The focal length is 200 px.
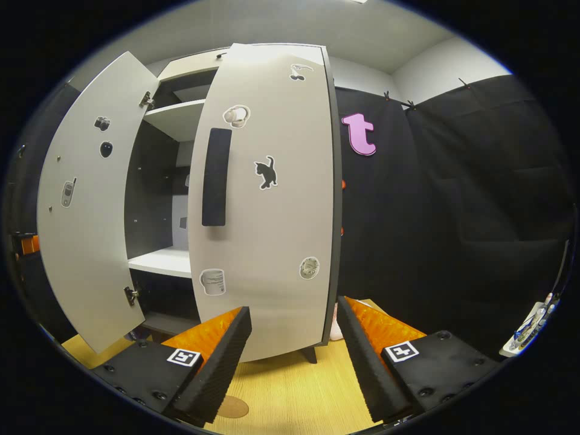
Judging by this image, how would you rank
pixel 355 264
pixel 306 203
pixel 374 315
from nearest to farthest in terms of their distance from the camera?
1. pixel 374 315
2. pixel 306 203
3. pixel 355 264

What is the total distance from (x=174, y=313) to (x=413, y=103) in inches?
73.63

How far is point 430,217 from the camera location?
35.43 inches

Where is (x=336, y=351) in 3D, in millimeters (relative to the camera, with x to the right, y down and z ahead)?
(158, 502, 481)

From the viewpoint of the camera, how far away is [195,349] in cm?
7.2

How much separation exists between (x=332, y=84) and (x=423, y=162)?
0.90 m

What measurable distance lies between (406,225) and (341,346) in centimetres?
78.2

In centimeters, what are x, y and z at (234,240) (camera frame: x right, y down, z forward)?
(-9.2, 4.3, 31.1)

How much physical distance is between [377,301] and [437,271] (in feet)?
1.30

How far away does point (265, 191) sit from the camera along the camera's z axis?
0.33 meters

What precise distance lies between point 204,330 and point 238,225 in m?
0.23

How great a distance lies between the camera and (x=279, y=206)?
1.121ft

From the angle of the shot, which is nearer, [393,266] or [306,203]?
[306,203]

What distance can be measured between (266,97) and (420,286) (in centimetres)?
125.5

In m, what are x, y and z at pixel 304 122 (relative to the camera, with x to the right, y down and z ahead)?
(0.030, -0.223, 0.359)

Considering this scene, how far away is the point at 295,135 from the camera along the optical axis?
35.2 cm

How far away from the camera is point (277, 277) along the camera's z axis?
0.34m

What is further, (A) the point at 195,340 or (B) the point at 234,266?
(B) the point at 234,266

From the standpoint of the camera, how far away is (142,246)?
0.45 m

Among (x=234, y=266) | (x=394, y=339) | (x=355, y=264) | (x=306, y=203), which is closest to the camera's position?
(x=394, y=339)

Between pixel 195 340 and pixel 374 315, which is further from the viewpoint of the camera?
pixel 374 315

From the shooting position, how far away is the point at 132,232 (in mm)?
399

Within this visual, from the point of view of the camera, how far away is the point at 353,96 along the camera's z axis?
942 millimetres
